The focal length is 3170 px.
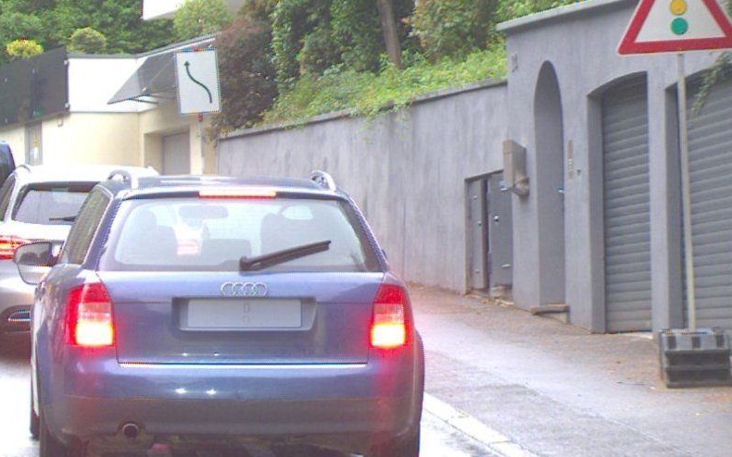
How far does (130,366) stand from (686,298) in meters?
10.9

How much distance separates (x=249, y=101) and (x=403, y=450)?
30967mm

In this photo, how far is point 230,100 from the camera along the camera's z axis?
4478 centimetres

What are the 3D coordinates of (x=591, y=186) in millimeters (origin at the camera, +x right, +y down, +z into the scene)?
(1929, -360, 27091)

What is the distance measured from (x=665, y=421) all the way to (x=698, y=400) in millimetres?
1945

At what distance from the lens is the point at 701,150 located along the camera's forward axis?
20.4 m

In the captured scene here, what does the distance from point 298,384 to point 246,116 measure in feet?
109

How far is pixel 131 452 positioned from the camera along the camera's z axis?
13.7m

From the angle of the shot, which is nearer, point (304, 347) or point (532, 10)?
point (304, 347)

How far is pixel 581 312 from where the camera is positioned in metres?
27.7

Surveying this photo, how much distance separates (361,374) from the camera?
13556mm

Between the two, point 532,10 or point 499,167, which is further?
point 532,10

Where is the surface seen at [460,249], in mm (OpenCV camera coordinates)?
(983, 212, 32912)

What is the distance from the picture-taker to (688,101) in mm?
23639

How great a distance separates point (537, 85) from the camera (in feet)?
96.3

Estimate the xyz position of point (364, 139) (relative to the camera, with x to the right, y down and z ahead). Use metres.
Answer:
(-0.02, -1.07, 38.52)

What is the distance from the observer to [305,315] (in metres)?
13.5

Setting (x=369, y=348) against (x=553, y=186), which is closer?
(x=369, y=348)

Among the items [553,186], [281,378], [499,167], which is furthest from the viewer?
[499,167]

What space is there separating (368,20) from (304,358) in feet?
94.6

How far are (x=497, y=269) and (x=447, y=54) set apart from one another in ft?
35.5

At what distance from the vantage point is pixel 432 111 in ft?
113

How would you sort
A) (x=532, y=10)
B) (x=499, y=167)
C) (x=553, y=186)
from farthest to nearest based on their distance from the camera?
(x=532, y=10) → (x=499, y=167) → (x=553, y=186)
